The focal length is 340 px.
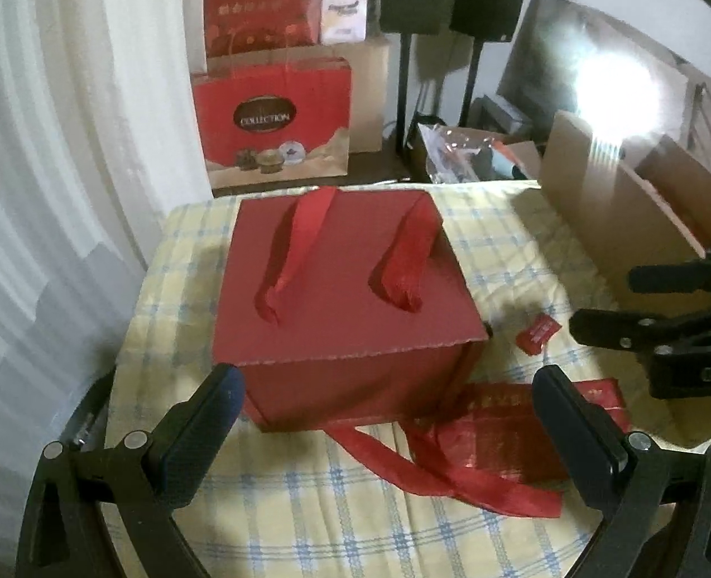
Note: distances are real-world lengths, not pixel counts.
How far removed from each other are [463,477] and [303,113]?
0.61 meters

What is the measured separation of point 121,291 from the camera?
1.351ft

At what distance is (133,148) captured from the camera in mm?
299

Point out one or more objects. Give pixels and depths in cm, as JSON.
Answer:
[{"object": "checked cloth", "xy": [335, 551], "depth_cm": 16.2}, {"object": "red box", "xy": [335, 300], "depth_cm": 15.9}, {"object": "flat bag", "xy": [502, 439], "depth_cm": 19.8}]

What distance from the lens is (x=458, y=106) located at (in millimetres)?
1051

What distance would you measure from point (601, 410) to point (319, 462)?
0.17 meters

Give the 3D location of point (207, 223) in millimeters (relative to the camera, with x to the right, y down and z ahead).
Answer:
(-158, -67, 338)

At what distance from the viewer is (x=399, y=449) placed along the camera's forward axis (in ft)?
0.67

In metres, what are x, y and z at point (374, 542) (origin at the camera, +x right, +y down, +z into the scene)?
(0.007, 0.152, 0.166)

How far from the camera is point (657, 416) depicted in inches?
7.77

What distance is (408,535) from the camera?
168 mm

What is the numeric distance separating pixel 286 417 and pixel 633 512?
181mm

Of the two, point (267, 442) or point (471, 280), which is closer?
point (267, 442)

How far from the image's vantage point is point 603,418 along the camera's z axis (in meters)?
0.07

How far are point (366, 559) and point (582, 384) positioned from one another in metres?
0.20

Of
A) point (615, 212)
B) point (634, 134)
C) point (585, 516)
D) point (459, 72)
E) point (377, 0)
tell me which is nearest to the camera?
point (585, 516)

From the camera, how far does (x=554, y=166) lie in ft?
1.19

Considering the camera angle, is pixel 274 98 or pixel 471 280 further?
pixel 274 98
